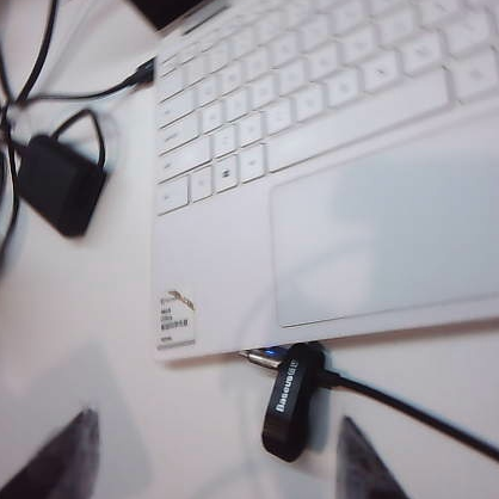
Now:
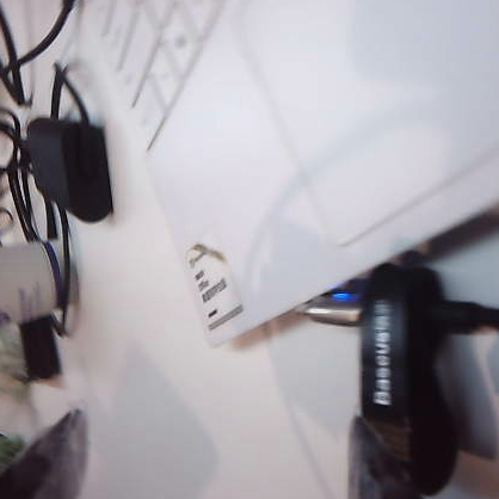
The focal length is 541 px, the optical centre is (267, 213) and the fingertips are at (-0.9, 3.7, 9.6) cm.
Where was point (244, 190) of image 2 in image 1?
[230, 273]
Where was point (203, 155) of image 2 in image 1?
[208, 241]
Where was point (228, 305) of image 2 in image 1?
[183, 337]
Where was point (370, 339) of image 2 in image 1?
[282, 378]
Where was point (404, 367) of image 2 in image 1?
[296, 396]
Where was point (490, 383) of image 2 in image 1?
[332, 416]
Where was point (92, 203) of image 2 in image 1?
[75, 223]
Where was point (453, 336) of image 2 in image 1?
[321, 388]
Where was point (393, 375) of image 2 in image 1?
[289, 398]
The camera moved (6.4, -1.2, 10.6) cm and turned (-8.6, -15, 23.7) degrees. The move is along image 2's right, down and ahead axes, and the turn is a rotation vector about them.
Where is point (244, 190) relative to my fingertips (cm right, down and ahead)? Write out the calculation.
Same point in image 1: (230, 273)
Lens distortion: small
Corrected for the turn = (230, 273) rotated by (8.6, 15, -23.7) degrees = (380, 174)
Disparity in x = 380 - 244 = 136 px
Pixels from centre = 380 - 267 = 113 px
Depth = (focal length * move right - pixels from centre * move ahead) / disparity = (541 * 6.4 - 113 * 10.6) / 136 = (3462.4 - 1197.8) / 136 = 2264.6 / 136 = 16.7 cm
Right of the camera = (x - centre x) * depth / focal length = (244 - 267) * 16.7 / 541 = -0.7 cm
Down from the camera = (y - centre y) * depth / focal length = (190 - 213) * 16.7 / 541 = -0.7 cm
From the fingertips = (right, down, depth) - fingertips = (-0.7, -0.7, 16.7) - (-0.9, 3.7, 9.6) = (0.2, -4.4, 7.1) cm
Between the fingers? no
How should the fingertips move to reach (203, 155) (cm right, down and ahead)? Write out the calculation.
Same point in image 1: (208, 241)
Lens distortion: small
Corrected for the turn = (208, 241) rotated by (8.6, 15, -23.7) degrees = (346, 154)
Disparity in x = 346 - 203 = 143 px
Pixels from centre = 346 - 267 = 79 px
Depth = (focal length * move right - pixels from centre * move ahead) / disparity = (541 * 6.4 - 79 * 10.6) / 143 = (3462.4 - 837.4) / 143 = 2625 / 143 = 18.4 cm
Right of the camera = (x - centre x) * depth / focal length = (203 - 267) * 18.4 / 541 = -2.2 cm
Down from the camera = (y - centre y) * depth / focal length = (155 - 213) * 18.4 / 541 = -2.0 cm
From the fingertips = (right, down, depth) - fingertips = (-2.2, -2.0, 18.4) - (-0.9, 3.7, 9.6) = (-1.3, -5.7, 8.8) cm
Between the fingers? no
